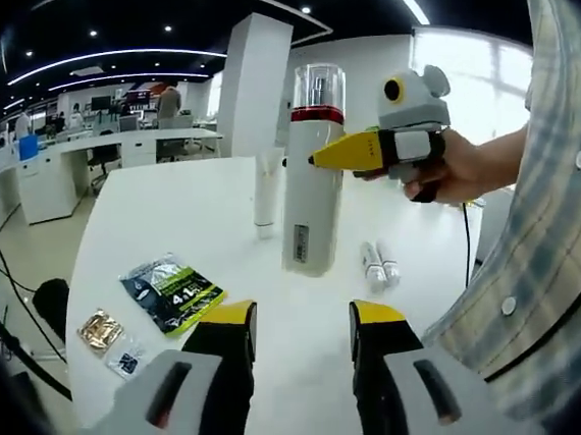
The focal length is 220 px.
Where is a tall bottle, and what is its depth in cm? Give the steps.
Position in the image: (314, 187)
Edges: (287, 168), (341, 171)
Apparent size = √((341 - 287)² + (171 - 168)²) = 54 px
Actual size ≈ 3.8 cm
Depth = focal length × actual size / apparent size = 220 × 3.8 / 54 = 15.5 cm
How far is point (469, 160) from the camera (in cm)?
17.1
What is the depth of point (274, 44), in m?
2.372
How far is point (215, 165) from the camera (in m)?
0.931
